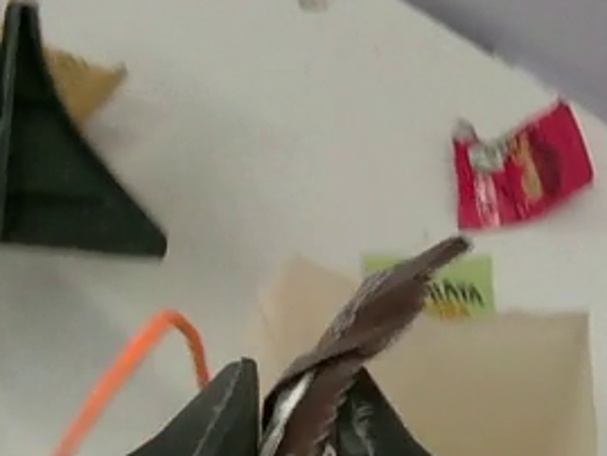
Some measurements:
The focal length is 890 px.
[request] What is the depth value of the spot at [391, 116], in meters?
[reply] 0.705 meters
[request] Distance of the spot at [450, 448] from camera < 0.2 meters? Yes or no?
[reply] no
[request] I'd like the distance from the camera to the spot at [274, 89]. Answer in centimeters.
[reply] 73.3 centimeters
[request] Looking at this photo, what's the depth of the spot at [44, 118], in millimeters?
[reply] 374 millimeters
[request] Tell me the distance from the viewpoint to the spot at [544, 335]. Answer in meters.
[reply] 0.299 meters
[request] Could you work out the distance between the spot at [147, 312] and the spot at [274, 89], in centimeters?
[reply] 22.2 centimeters
